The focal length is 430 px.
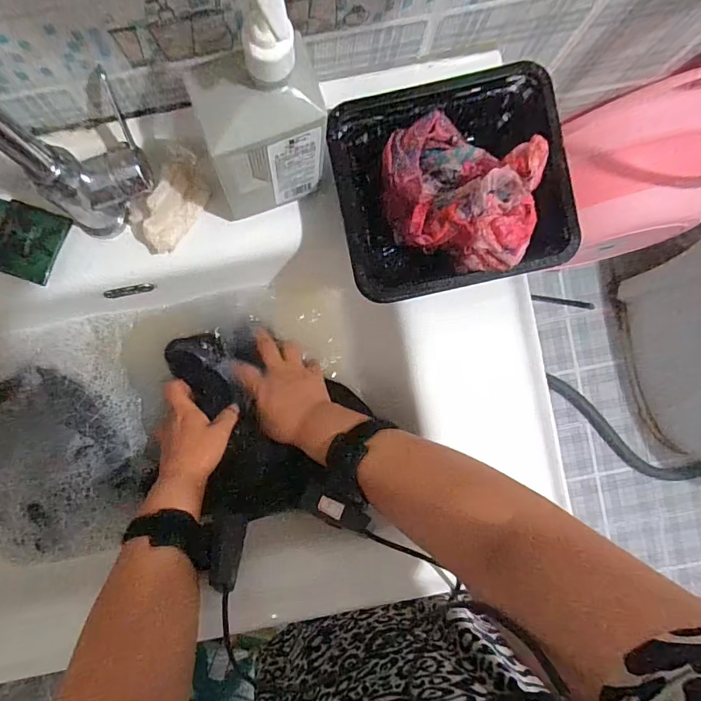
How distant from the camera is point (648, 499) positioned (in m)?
1.263

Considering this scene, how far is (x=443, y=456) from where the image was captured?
1.193ft

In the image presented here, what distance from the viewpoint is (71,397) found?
0.472 metres

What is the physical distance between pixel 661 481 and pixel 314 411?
1251 millimetres

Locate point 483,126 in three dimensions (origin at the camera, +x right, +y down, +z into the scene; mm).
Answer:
(122, -206, 458)

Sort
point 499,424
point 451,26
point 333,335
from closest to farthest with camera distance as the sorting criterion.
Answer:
1. point 451,26
2. point 499,424
3. point 333,335

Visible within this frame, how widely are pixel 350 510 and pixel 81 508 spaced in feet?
1.088

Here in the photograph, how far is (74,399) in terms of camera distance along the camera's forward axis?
0.473 metres

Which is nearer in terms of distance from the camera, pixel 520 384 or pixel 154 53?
pixel 154 53

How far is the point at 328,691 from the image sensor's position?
1.615ft

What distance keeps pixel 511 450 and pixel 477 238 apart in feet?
0.753

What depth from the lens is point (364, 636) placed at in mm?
569

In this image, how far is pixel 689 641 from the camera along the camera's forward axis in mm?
184

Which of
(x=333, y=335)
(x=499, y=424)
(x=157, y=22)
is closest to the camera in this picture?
(x=157, y=22)

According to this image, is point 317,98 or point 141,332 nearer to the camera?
point 317,98

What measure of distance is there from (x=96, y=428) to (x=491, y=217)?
0.466 meters

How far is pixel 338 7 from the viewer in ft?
1.186

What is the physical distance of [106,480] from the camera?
0.480m

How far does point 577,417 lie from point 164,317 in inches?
45.60

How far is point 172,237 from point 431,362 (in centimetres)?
30.8

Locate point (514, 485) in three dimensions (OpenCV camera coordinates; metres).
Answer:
(0.120, 0.103, 0.325)

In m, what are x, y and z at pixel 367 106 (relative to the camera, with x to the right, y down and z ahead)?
(0.012, -0.205, 0.408)

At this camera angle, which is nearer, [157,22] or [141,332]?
[157,22]
